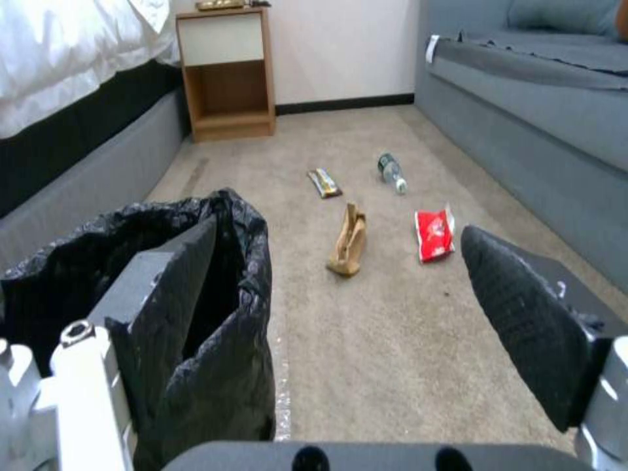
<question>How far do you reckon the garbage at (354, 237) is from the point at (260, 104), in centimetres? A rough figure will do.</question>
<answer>Approximately 120 centimetres.</answer>
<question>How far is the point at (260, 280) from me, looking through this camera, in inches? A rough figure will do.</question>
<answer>Depth: 11 inches.</answer>
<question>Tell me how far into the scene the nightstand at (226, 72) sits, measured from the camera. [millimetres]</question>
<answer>Looks like 1753 millimetres.</answer>
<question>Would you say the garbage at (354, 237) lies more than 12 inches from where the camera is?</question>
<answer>Yes.</answer>
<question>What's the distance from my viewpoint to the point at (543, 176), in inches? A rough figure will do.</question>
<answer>Roughly 33 inches.</answer>
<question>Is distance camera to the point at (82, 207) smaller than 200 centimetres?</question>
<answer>Yes.</answer>
